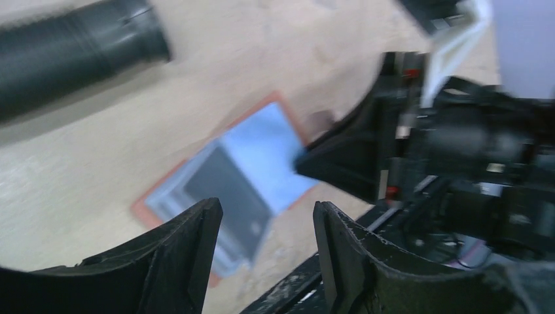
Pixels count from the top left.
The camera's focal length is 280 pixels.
<question>Could you estimate how far the black ribbed hose is from the fingertips of the gripper?
A: 11 in
B: 3 in
C: 5 in</question>
<answer>C</answer>
